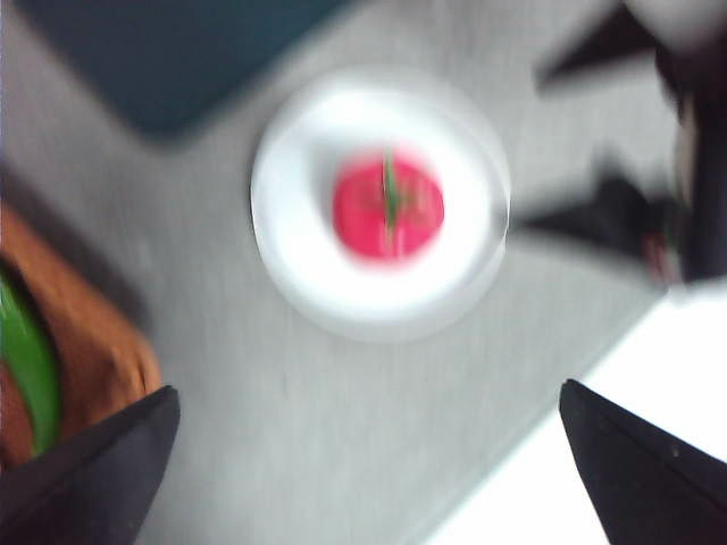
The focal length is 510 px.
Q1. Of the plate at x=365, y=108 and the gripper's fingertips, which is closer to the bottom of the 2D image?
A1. The gripper's fingertips

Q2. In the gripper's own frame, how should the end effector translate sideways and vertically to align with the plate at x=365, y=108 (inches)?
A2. Left: 0.2 in, then up: 2.0 in

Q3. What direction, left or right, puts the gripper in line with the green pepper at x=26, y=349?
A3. Left

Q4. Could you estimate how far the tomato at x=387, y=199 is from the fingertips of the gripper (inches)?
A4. 9.5 in

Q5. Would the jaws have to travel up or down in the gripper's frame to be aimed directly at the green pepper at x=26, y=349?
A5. Down

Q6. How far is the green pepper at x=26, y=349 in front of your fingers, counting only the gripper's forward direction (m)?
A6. 0.178 m

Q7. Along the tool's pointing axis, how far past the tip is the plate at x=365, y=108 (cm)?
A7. 29.3 cm

